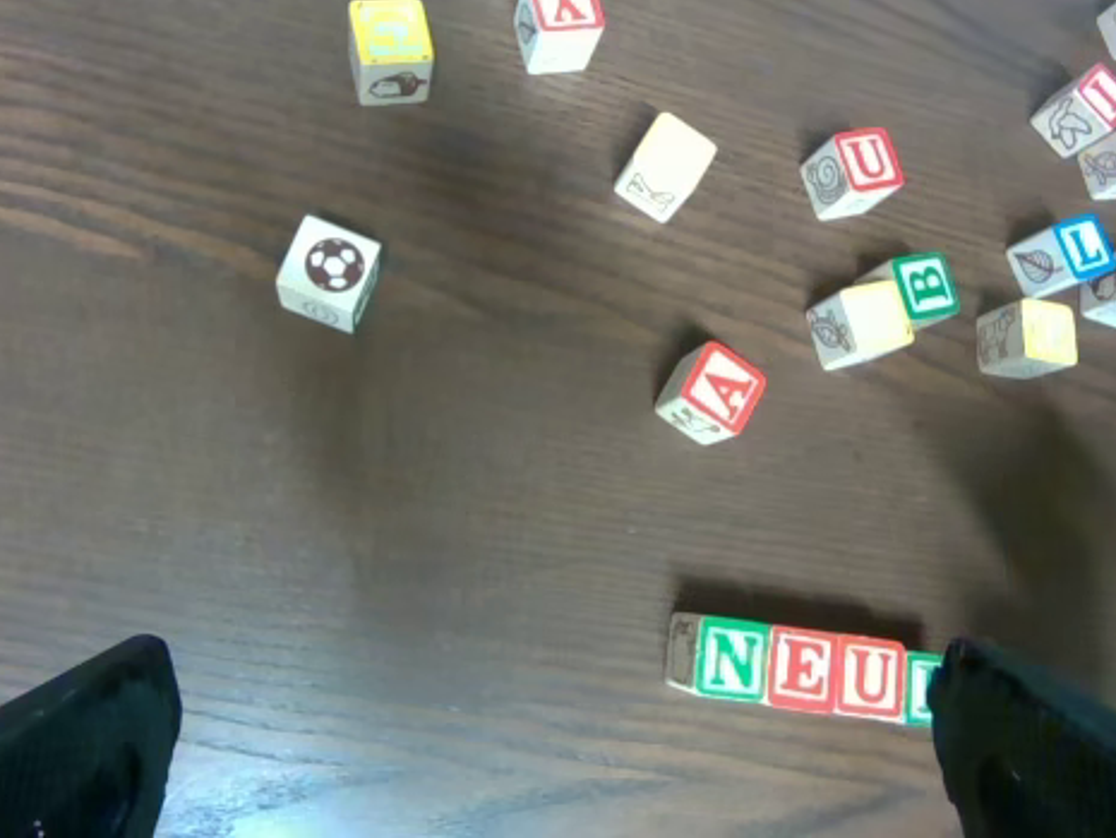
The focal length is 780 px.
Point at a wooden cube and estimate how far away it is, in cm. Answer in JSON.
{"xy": [656, 181], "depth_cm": 33.8}
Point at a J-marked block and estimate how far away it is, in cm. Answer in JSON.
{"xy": [1026, 332], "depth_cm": 36.0}
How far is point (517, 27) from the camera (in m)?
0.362
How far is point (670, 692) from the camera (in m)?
0.318
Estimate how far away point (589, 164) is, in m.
0.358
